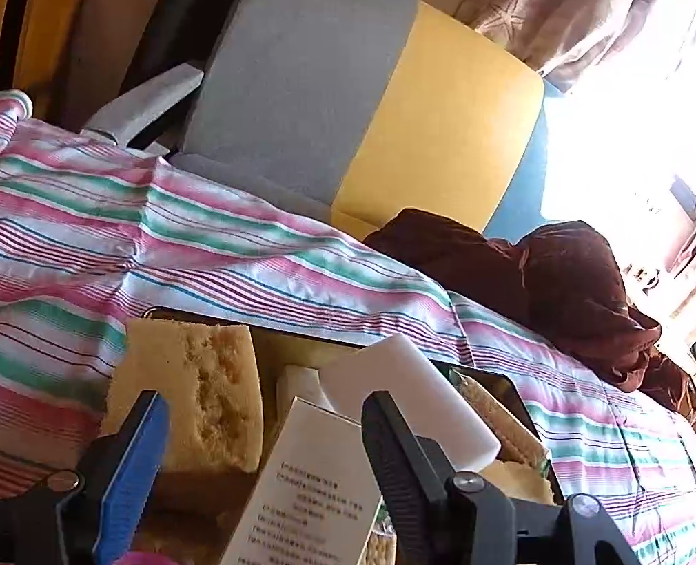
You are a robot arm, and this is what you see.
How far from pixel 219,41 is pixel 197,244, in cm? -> 68.0
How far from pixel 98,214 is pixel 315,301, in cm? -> 19.9
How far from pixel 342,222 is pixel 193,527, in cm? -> 83.9
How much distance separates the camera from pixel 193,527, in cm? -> 13.7
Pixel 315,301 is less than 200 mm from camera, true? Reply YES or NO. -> NO
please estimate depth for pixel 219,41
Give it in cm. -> 78.2
